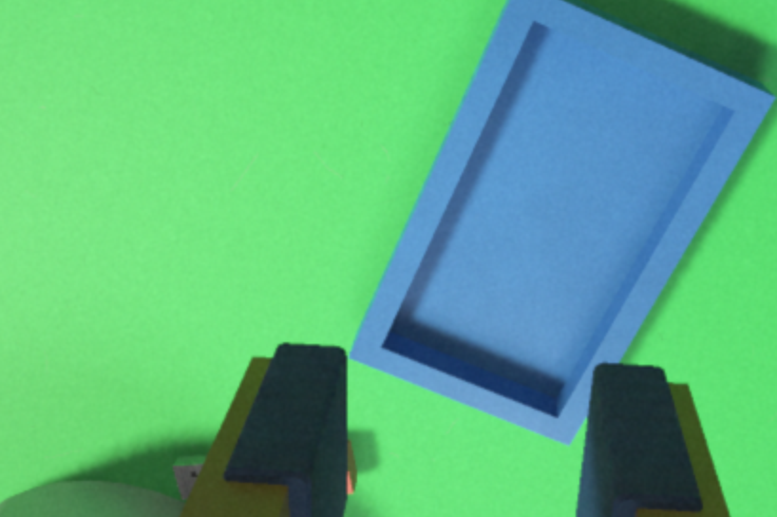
1. Along the approach direction, how far is the tray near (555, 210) past the fingertips?
[1] 5.2 cm
[2] 11.1 cm
2
